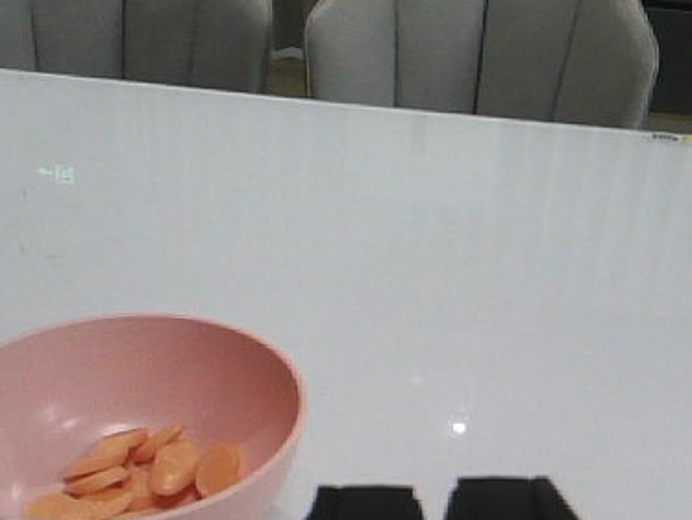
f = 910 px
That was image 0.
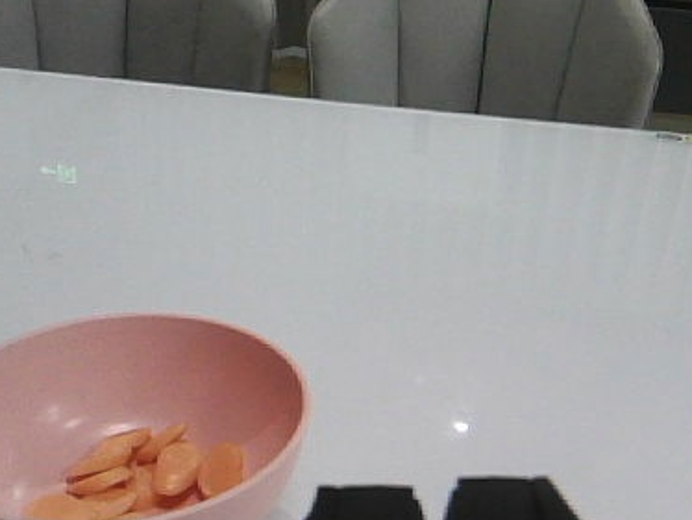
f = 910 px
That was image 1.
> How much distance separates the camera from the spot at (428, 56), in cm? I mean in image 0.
132.1 cm.
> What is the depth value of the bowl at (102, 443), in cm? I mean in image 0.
38.9 cm.
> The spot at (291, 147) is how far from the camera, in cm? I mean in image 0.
79.2 cm.
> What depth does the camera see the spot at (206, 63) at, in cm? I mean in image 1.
135.4 cm.
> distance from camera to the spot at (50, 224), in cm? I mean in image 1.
62.0 cm.
